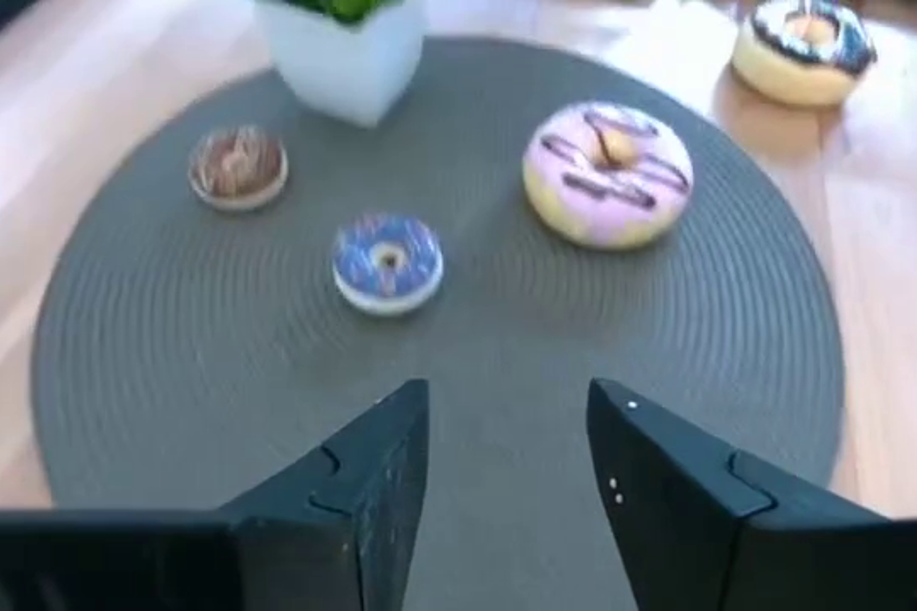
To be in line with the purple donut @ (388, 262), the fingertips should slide 4.5 cm to the left.
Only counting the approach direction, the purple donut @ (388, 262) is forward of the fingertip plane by 15.0 cm.
